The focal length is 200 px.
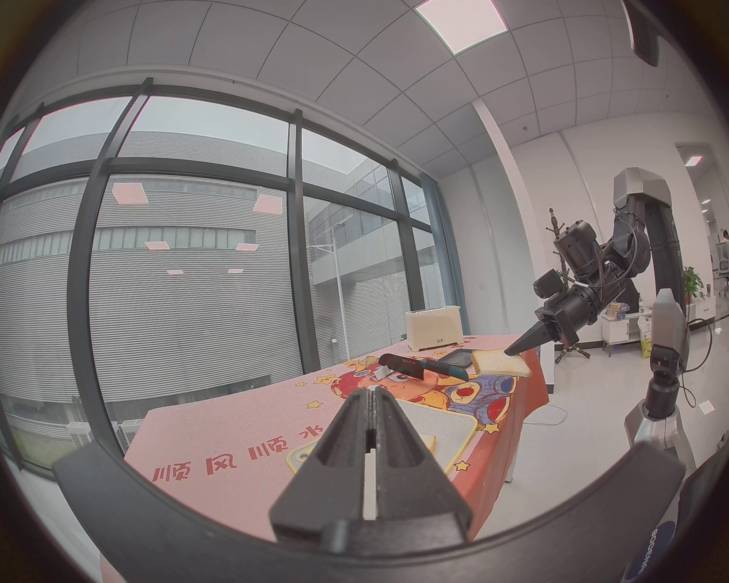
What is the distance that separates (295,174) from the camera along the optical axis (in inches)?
56.28

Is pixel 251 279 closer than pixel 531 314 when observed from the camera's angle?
Yes

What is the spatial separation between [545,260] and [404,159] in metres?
2.23

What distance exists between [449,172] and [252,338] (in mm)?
3537

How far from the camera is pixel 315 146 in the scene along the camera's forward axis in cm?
176.3

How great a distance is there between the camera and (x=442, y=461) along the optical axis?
0.19m

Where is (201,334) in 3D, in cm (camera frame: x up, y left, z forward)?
(-29.6, 100.4, 98.3)

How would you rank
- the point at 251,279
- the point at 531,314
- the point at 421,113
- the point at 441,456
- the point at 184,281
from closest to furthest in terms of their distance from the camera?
the point at 441,456 < the point at 184,281 < the point at 251,279 < the point at 421,113 < the point at 531,314

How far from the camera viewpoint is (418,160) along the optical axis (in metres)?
2.57

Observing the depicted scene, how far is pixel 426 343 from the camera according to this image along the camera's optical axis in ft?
2.51

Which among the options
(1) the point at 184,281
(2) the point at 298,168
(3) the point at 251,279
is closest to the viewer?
(1) the point at 184,281

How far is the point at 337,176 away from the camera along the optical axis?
1.91 metres

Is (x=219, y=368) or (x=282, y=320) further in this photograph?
(x=282, y=320)

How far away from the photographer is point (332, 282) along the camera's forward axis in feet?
5.37

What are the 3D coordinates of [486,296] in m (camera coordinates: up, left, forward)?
(-0.140, -1.760, 2.571)

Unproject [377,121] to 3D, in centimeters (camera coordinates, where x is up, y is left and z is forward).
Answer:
(187.8, -14.2, 182.0)

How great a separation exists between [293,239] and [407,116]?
1.90 metres

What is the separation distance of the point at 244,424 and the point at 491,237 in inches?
124.42

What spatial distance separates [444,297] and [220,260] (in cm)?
264.1

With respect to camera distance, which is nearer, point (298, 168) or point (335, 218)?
point (298, 168)

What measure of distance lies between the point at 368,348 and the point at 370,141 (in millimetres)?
2416

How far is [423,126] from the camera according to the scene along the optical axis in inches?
75.27

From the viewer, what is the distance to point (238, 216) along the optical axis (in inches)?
47.76
